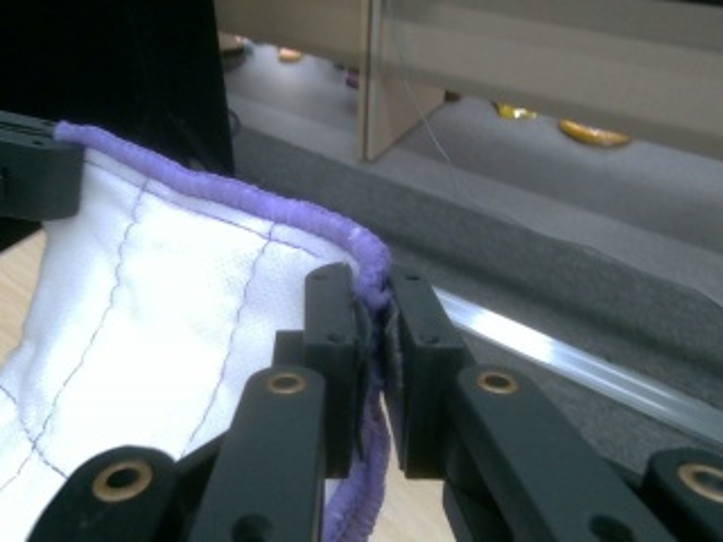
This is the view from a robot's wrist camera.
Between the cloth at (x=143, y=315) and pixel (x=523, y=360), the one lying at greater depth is pixel (x=523, y=360).
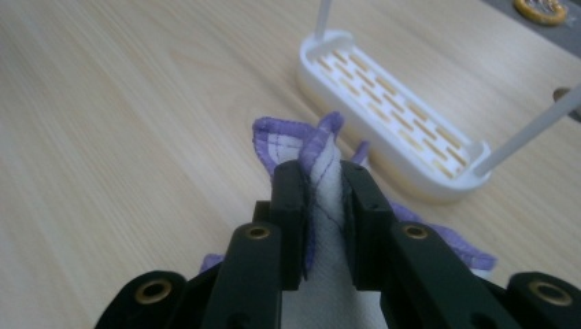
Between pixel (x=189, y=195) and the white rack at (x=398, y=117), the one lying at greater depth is the white rack at (x=398, y=117).
